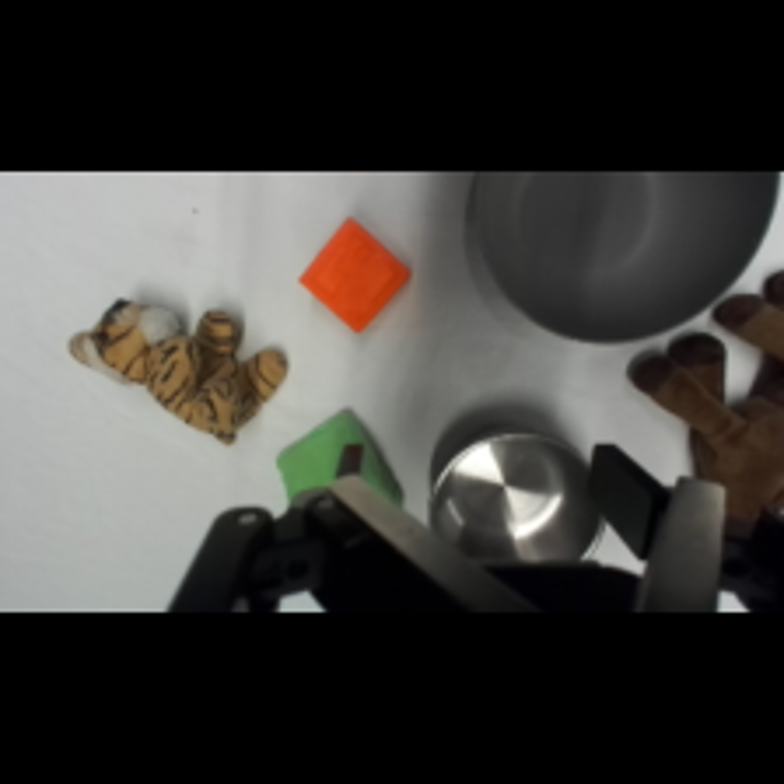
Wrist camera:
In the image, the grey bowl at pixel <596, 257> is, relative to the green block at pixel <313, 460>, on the right.
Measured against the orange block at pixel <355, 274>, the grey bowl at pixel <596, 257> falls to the right in the image.
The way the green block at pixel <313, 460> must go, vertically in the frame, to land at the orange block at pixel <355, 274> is up.
